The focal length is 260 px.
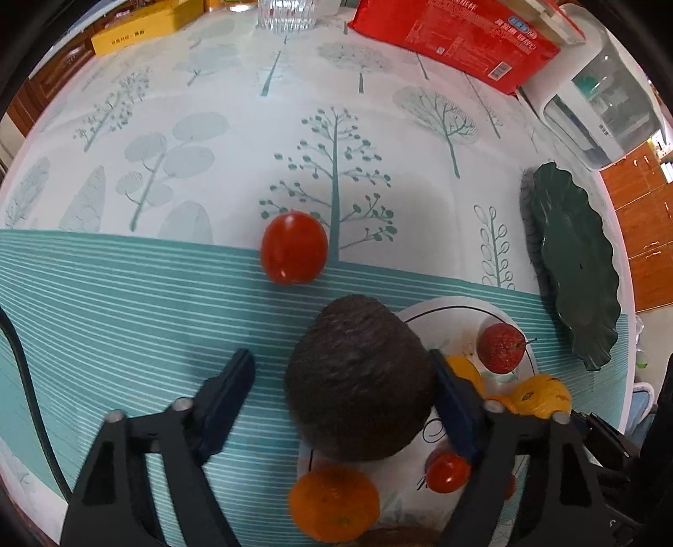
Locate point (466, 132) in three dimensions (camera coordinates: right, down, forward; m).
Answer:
(0.132, -0.152, 0.201)

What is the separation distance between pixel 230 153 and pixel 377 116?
4.77 inches

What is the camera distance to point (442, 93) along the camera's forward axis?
8.40 inches

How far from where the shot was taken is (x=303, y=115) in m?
0.164

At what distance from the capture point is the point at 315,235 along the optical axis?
0.119 m

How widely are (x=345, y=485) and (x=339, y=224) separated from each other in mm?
140

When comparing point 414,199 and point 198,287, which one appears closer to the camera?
point 198,287

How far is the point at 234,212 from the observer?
0.454 ft

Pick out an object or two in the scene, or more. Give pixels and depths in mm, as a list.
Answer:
- avocado (360, 379): 82 mm

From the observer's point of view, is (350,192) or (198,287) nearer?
(198,287)

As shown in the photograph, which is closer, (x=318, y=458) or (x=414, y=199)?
(x=318, y=458)

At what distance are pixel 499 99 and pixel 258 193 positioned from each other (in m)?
0.381

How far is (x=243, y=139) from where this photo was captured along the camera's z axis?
150 millimetres

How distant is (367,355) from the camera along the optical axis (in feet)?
0.283

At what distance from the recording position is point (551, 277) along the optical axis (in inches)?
6.26

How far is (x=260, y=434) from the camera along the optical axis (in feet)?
0.382

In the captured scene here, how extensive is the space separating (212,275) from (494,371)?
0.595 feet

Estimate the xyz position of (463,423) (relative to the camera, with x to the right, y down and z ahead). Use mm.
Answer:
(42, 45, 69)
